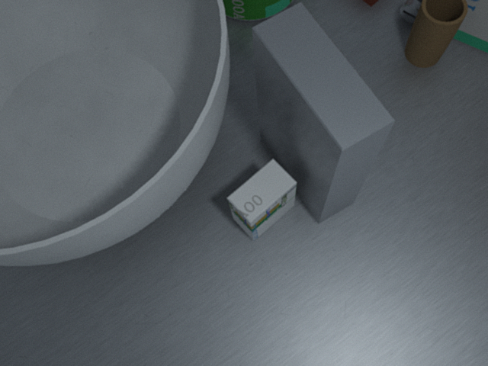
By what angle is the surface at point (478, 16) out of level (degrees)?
90 degrees
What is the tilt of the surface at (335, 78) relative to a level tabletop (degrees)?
0 degrees
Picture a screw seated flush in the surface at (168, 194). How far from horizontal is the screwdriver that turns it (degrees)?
4 degrees
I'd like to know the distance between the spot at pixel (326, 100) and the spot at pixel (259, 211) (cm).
9 centimeters
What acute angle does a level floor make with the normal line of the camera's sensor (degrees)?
70 degrees
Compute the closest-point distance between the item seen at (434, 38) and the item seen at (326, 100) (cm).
10 centimeters
